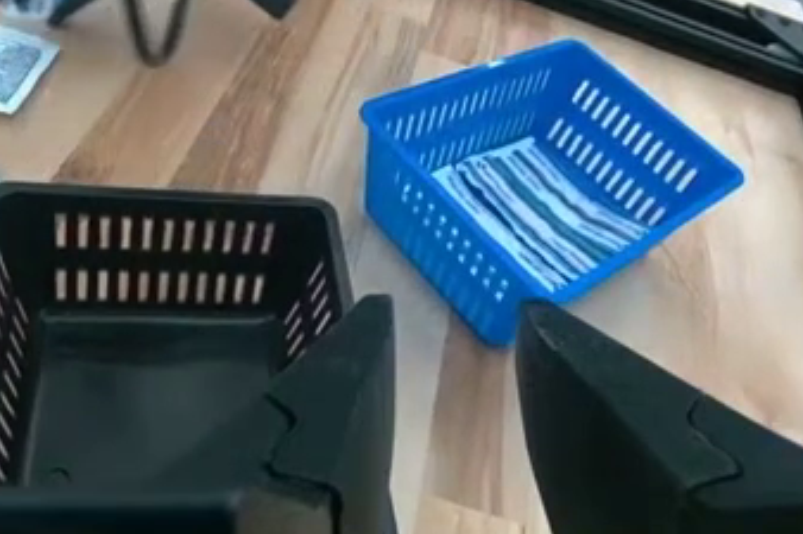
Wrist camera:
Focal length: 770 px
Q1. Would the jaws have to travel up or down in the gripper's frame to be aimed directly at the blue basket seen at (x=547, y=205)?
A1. down

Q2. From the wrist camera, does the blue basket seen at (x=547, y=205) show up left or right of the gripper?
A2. right

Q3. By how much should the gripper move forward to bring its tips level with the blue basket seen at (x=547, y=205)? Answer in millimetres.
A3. 265

